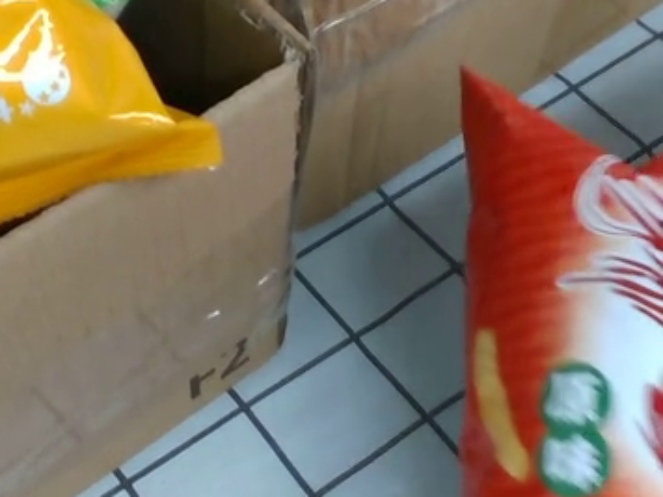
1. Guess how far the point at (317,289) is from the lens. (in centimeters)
42.2 centimeters
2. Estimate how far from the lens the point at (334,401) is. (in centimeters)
39.6 centimeters
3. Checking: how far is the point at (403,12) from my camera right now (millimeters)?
353 millimeters
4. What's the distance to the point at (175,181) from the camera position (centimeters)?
26.6 centimeters
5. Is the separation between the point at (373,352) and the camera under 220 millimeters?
no
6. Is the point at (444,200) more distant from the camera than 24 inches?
no
